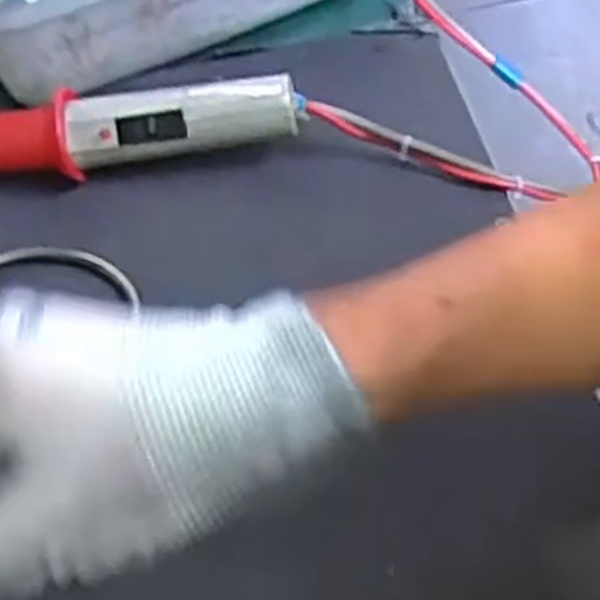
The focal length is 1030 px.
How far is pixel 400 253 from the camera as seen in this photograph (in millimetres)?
510

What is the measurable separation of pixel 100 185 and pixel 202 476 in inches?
10.25

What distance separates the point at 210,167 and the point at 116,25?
87 mm

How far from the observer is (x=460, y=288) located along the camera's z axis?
1.011 ft

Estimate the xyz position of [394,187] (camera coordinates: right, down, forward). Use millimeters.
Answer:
(46, -55, 504)

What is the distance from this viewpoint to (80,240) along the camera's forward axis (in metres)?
0.511

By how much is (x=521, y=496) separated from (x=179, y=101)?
0.782ft

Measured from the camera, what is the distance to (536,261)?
31.7 cm

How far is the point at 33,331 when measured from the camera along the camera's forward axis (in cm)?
28.4

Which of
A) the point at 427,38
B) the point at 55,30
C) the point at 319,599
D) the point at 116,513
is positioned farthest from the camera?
the point at 427,38

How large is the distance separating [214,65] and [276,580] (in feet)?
0.962

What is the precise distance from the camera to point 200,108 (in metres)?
0.484

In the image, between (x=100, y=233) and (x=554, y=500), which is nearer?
(x=554, y=500)

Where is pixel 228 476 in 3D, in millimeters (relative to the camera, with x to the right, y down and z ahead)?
(-19, 47, 282)

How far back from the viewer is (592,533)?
1.251 ft

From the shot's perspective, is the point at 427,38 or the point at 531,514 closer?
the point at 531,514

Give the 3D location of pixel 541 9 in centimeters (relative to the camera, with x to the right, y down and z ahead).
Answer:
(45.7, -55.1, 189.9)

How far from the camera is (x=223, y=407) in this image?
0.282m

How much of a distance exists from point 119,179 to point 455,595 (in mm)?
256

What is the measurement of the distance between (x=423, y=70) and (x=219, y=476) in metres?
0.337

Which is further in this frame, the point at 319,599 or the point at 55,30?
the point at 55,30

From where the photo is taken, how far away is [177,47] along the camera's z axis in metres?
0.549

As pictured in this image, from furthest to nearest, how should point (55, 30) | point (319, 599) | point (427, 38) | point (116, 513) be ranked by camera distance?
point (427, 38)
point (55, 30)
point (319, 599)
point (116, 513)
